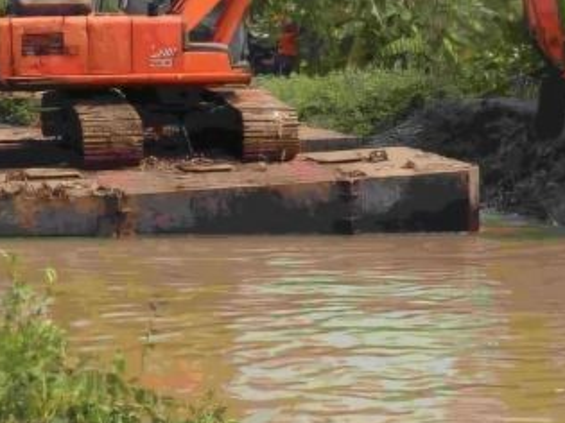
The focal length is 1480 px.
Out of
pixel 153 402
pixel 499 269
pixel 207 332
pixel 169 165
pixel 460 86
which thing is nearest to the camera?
pixel 153 402

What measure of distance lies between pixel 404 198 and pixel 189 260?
2.59 m

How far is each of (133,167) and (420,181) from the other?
9.88 ft

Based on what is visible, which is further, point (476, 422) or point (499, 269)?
point (499, 269)

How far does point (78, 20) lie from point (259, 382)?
26.3 feet

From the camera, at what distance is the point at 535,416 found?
7.10 meters

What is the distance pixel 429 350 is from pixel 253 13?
2501 centimetres

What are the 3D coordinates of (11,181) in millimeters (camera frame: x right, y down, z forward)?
(-2415, -271, 13605)

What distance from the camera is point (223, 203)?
13564 mm

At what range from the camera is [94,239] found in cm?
1328

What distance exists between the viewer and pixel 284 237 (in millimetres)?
13673

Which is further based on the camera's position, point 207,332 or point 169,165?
point 169,165

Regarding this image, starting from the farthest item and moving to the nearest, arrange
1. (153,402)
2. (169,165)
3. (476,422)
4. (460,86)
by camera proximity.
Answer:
(460,86) → (169,165) → (476,422) → (153,402)

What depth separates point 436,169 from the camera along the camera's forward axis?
561 inches

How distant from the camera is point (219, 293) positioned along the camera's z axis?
10692 millimetres

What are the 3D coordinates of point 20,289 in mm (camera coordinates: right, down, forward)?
(-895, 267, 5230)

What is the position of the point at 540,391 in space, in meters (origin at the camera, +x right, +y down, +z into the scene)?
(1.34, 0.94, 7.65)

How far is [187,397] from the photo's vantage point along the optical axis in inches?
295

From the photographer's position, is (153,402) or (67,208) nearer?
(153,402)

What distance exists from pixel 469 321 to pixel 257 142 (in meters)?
5.81

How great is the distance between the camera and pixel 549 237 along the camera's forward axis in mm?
14381

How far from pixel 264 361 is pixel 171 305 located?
1.94m

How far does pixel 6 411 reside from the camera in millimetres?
4681
